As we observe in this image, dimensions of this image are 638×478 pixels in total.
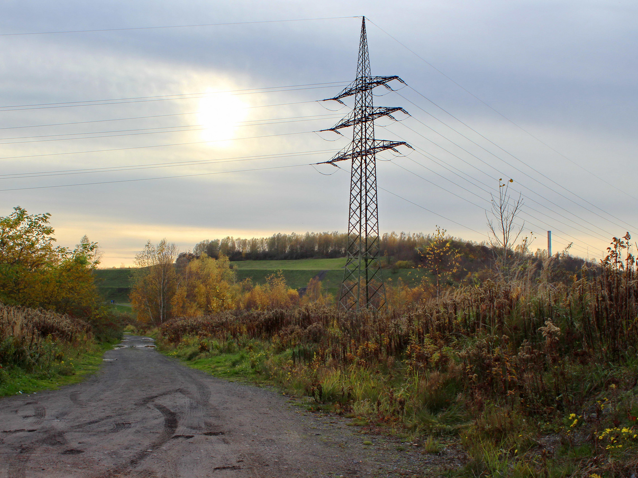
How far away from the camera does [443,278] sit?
34473mm

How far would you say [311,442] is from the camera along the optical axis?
18.2ft

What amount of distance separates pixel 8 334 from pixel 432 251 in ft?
68.5

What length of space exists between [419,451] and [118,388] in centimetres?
753

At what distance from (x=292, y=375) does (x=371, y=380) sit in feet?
8.72

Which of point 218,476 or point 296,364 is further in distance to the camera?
point 296,364

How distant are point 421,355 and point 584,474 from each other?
4.01 meters

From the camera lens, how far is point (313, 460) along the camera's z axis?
481 cm

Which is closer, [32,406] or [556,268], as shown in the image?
[32,406]

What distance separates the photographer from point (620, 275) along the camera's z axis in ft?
21.3

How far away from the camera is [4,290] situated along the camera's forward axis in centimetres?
2206

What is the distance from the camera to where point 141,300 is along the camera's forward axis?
197 feet

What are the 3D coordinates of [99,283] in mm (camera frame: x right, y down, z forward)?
(-17867, 3594, 34865)

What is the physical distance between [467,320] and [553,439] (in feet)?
13.4

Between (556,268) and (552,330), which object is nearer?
(552,330)

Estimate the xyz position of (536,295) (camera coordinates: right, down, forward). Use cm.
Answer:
(411, 108, 821)

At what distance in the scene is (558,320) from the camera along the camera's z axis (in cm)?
723

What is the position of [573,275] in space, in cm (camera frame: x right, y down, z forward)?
(473, 67, 808)

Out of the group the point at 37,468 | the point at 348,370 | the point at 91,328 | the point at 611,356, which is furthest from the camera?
the point at 91,328

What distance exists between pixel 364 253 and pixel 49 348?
14659mm

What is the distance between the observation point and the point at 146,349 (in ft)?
88.5

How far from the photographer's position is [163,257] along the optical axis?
58.9m

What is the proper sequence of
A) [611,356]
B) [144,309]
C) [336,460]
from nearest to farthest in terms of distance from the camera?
[336,460] → [611,356] → [144,309]
